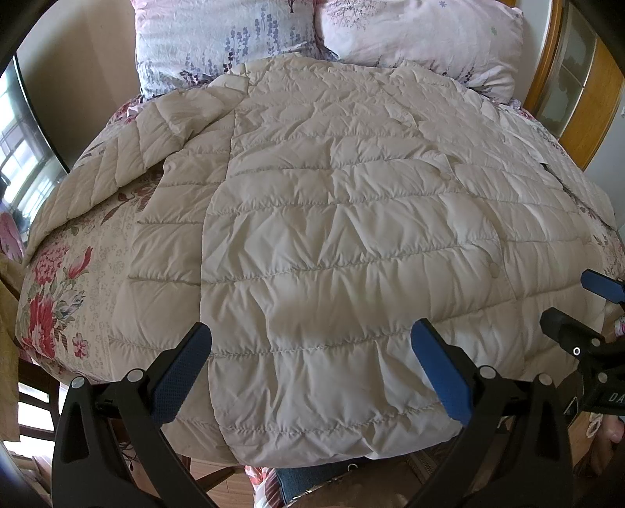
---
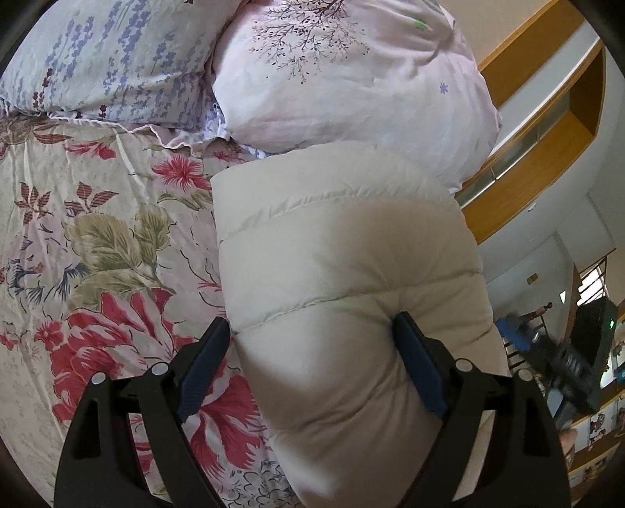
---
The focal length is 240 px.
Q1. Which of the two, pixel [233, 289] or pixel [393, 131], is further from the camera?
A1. Pixel [393, 131].

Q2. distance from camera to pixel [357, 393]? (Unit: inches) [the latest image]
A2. The depth is 3.5 inches.

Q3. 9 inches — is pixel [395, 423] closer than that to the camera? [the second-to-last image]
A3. Yes

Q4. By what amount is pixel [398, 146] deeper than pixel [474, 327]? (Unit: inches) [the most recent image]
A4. Roughly 5.6 inches.

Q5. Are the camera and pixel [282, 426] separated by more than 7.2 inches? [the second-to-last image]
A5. No

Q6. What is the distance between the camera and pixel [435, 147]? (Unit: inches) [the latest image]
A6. The depth is 10.8 inches.

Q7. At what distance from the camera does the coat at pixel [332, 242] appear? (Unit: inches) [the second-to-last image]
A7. About 5.4 inches from the camera.

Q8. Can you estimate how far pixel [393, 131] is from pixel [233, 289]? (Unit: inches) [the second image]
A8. approx 9.5 inches

